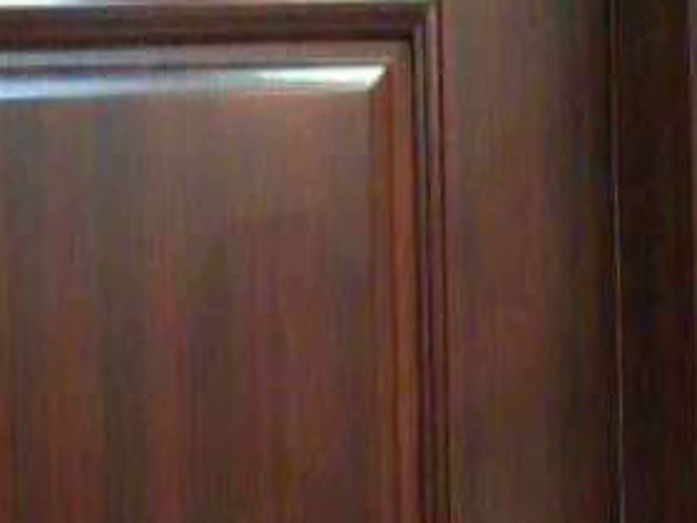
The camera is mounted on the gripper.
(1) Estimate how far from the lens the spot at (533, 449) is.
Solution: 53 centimetres.
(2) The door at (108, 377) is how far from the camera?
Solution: 50 centimetres.
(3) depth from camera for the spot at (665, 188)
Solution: 48 centimetres.
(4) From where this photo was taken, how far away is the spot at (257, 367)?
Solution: 52 centimetres.
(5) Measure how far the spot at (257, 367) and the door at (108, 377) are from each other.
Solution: 9 centimetres.
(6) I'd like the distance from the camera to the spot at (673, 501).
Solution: 47 centimetres.
